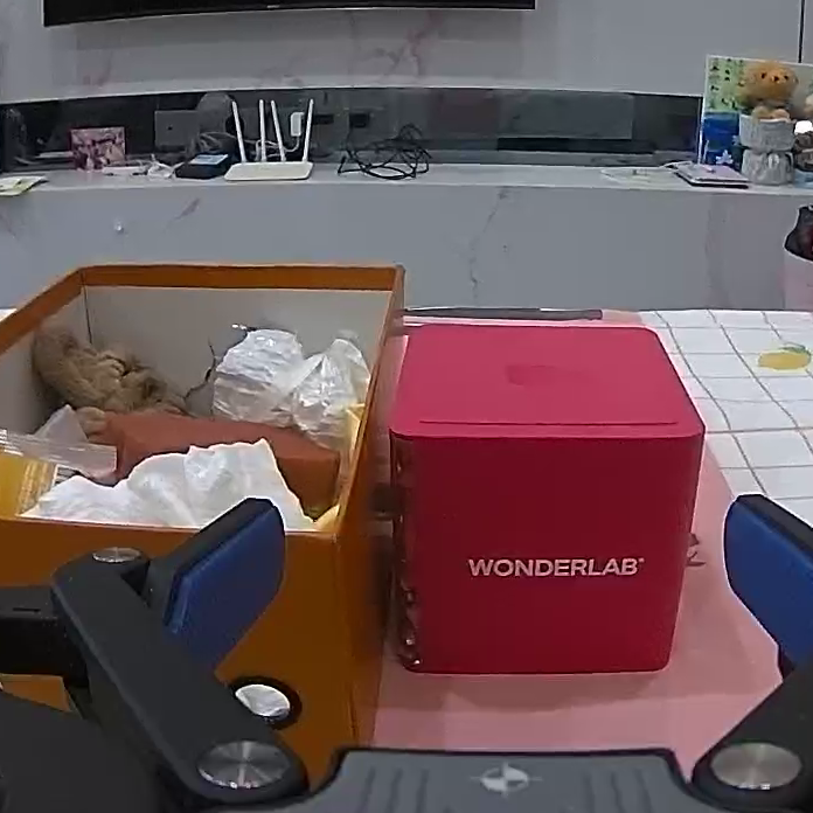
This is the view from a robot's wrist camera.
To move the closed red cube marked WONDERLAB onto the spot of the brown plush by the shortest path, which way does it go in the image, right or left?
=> left
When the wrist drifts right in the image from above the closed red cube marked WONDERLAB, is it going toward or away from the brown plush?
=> away from
